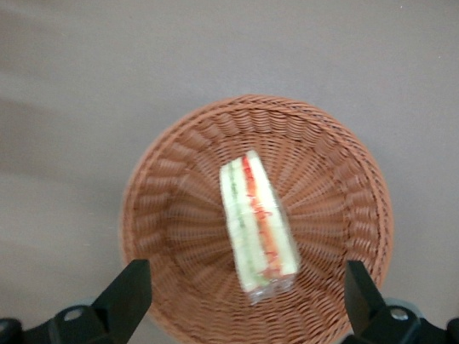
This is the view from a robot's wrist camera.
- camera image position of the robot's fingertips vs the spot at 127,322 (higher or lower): higher
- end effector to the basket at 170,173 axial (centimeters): 21.4
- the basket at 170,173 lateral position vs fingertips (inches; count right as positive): -4.1
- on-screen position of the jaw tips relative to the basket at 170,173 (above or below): below
